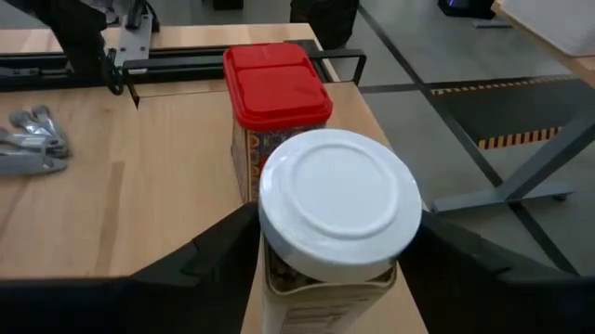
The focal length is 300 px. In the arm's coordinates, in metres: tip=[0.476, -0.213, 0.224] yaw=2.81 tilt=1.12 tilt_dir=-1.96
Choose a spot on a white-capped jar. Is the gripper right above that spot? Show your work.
White-capped jar: pixel (339, 202)
Spot straight below the gripper: (326, 218)
Offset right in the image ≈ -0.002 m
Offset up in the image ≈ -0.012 m (as if seen from straight overhead; perspective puts the point's pixel above the landing spot)
Image right, in the arm's axes = (cos(yaw), sin(yaw)) = (cos(2.81), sin(2.81)) = (-0.946, 0.326)
Image up, in the arm's axes = (-sin(yaw), cos(yaw)) = (-0.326, -0.946)
Move = offset right × image right + offset up × image up = -0.002 × (-0.946, 0.326) + (-0.012) × (-0.326, -0.946) = (0.006, 0.011) m
New position = tip + move = (0.476, -0.213) + (0.006, 0.011) = (0.482, -0.202) m
Length of the move = √(0.006² + 0.011²) = 0.013 m
Lined up (within 0.02 m)? 0.013 < 0.02, so yes
